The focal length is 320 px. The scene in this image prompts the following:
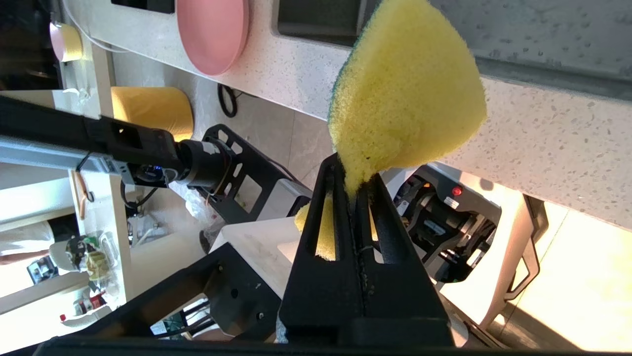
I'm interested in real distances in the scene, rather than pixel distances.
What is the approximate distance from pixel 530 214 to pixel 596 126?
0.708 meters

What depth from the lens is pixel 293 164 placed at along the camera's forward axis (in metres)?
1.741

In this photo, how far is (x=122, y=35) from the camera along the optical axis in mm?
830

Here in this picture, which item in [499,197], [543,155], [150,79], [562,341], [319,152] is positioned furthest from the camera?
[150,79]

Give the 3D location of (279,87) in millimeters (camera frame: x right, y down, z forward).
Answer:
(-60, -141, 498)

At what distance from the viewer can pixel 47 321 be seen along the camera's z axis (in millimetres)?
2958

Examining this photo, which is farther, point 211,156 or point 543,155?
point 211,156

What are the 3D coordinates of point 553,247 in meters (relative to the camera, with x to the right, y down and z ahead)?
(0.791, 0.232, 1.052)

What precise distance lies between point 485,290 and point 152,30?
1.152 meters

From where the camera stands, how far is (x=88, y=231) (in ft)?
5.120

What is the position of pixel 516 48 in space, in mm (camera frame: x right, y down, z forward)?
(285, -186, 451)

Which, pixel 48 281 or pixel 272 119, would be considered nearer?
pixel 272 119

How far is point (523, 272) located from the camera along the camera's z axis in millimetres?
918

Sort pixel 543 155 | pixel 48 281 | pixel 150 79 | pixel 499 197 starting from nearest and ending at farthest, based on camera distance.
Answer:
pixel 543 155
pixel 499 197
pixel 150 79
pixel 48 281

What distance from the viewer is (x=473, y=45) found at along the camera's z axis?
1.603ft

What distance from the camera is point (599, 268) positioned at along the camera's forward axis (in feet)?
3.228

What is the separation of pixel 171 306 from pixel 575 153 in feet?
1.235

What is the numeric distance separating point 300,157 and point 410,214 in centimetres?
76.7

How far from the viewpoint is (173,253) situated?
1969mm

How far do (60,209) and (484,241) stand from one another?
3.391m

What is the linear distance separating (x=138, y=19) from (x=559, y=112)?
0.857 metres

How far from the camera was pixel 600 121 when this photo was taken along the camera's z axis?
10.36 inches
